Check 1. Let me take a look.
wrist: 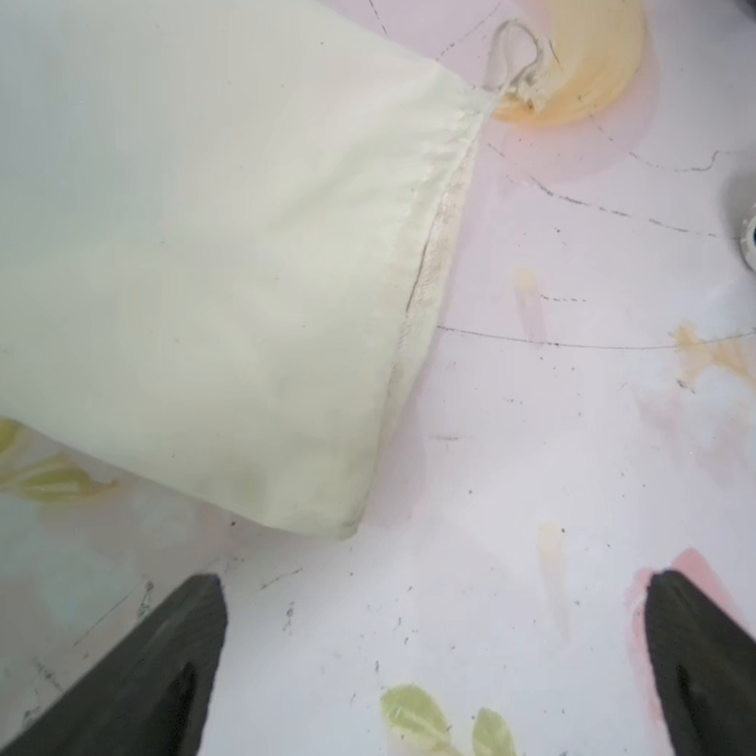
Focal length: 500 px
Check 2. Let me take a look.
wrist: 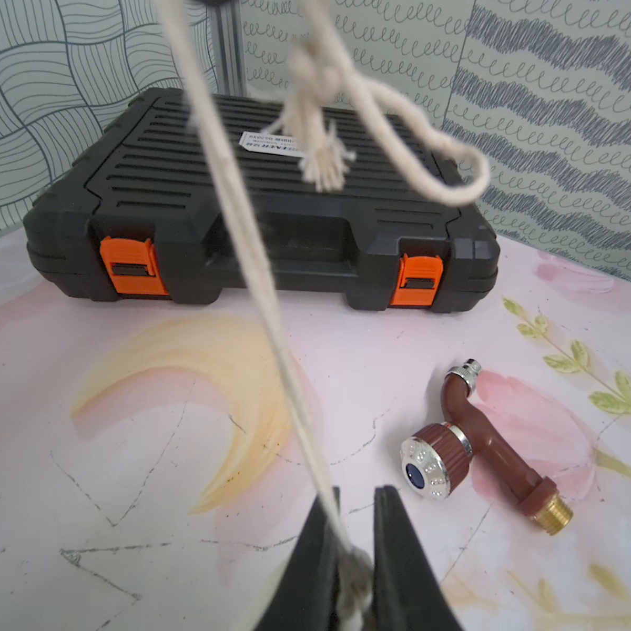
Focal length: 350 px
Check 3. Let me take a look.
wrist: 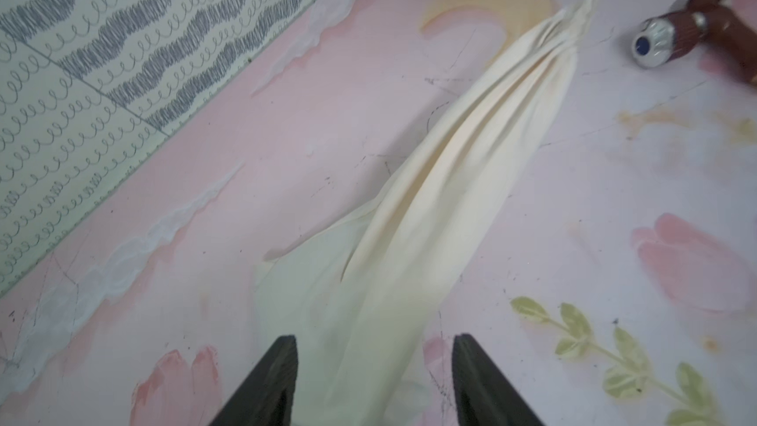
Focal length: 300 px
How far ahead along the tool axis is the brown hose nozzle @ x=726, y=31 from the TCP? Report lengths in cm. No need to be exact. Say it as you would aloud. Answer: Twenty-one centimetres.
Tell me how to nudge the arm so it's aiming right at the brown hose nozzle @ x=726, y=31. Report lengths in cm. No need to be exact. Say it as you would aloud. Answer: Right by twenty-nine centimetres, then up by eight centimetres.
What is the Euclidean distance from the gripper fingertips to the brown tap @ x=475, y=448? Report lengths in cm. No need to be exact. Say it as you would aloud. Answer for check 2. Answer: Seventeen centimetres.
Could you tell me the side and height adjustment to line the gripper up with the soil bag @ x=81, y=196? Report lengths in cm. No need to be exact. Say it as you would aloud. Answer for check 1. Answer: Left by fourteen centimetres, then up by four centimetres.
